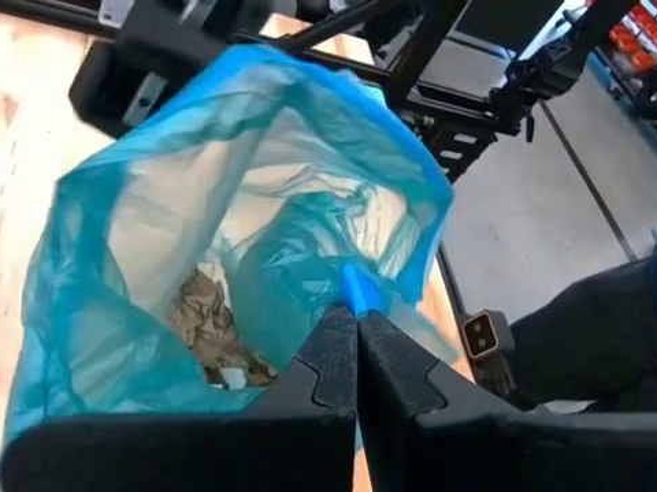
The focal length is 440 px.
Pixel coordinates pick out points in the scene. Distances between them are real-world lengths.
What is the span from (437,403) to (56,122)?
54.7 centimetres

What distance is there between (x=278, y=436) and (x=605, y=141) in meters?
3.263

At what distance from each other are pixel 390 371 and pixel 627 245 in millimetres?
2541

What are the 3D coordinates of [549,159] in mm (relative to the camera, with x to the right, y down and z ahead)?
(1162, -457, 2359)

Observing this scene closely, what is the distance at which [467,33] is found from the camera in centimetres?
274.6

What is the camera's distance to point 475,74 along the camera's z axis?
8.582 ft

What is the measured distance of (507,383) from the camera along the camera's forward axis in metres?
0.489

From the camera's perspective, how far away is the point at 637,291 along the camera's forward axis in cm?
62.3

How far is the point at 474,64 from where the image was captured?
105.61 inches

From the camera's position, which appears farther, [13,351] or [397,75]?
[397,75]

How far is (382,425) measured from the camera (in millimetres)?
77

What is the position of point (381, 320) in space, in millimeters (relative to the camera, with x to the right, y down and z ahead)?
(11, 16, 95)

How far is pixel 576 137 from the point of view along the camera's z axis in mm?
2625

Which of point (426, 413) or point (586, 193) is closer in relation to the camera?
point (426, 413)

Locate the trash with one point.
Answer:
(207, 335)

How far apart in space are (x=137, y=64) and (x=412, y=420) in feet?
0.730

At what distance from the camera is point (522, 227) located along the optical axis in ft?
6.354

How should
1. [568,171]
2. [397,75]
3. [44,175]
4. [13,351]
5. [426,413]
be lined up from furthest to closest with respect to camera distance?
[568,171]
[397,75]
[44,175]
[13,351]
[426,413]
